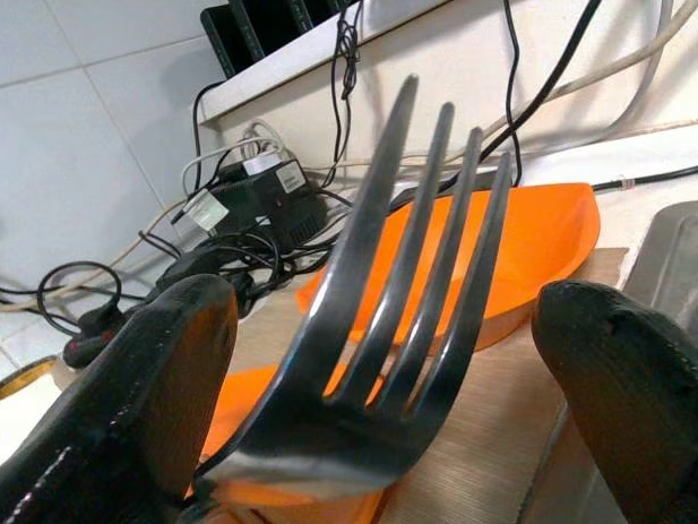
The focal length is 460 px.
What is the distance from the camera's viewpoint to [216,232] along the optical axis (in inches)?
25.02

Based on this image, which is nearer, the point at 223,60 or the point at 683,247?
the point at 683,247

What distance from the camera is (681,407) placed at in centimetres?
6.1

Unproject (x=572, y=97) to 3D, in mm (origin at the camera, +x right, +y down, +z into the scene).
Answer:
(201, -147, 400)

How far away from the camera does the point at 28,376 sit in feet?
1.53

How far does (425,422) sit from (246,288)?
42.8 cm

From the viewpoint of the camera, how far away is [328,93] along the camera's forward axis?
0.58 metres

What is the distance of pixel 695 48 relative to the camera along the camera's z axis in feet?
1.09

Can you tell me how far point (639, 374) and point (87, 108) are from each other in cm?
76.4

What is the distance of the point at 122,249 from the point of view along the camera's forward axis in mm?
684

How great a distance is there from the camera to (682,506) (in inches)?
2.42

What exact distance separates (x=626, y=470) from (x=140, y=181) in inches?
29.52

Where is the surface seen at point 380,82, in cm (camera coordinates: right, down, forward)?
(3.7, -20.6, 51.7)

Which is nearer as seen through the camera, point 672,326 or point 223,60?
point 672,326

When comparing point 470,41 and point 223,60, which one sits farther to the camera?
point 223,60

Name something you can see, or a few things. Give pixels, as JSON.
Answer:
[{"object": "shiny steel fork", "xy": [382, 334]}]

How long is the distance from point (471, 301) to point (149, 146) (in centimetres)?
72.2

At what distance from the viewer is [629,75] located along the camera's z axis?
0.36 m
